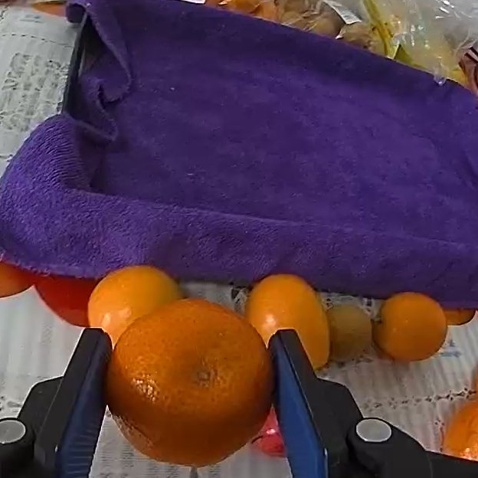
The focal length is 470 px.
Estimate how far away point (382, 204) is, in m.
0.271
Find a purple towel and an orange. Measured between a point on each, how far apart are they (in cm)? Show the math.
Purple towel: at (216, 144), depth ≈ 26.4 cm
Orange: at (190, 372), depth ≈ 9.7 cm
Difference in the image plane ≈ 7.7 cm
Depth difference = 26.4 − 9.7 = 16.7 cm
Straight-line distance = √(difference in the image plane² + depth difference²) = √(7.7² + 16.7²) = 18.4 cm
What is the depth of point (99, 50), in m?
0.275
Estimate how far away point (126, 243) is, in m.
0.174
